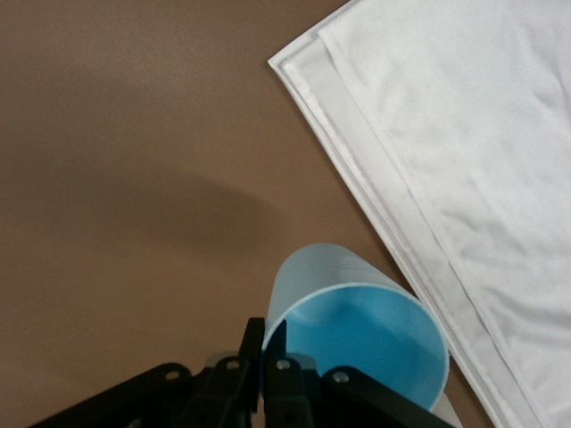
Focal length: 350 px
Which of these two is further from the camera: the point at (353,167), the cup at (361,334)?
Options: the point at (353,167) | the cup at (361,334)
the point at (353,167)
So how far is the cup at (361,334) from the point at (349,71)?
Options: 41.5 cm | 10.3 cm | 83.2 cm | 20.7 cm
20.7 cm
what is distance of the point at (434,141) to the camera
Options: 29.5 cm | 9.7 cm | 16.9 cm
29.5 cm
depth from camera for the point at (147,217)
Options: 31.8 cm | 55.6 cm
31.8 cm
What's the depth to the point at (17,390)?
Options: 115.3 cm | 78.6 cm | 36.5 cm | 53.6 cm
36.5 cm
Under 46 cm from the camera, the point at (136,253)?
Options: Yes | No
Yes
